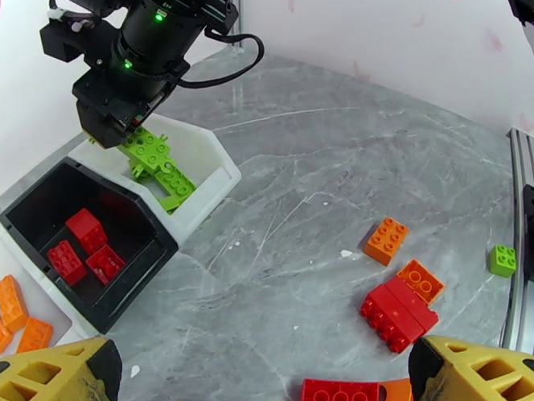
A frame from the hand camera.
1. Is the orange brick seen at (384,242)'s pixel column index in the image lower than the green lego seen at (501,256)'s?
Yes
2. A horizontal scan of the image sees the green lego seen at (501,256) before the orange brick seen at (384,242). At which edge, left or right, does the scan finish?
Left
3. Is the red block seen at (83,224) in the direction the gripper goes when it moves right in the camera image?
No
4. Measured horizontally, which side edge of the photo is a shorter distance from the red block seen at (83,224): right or left?
Left
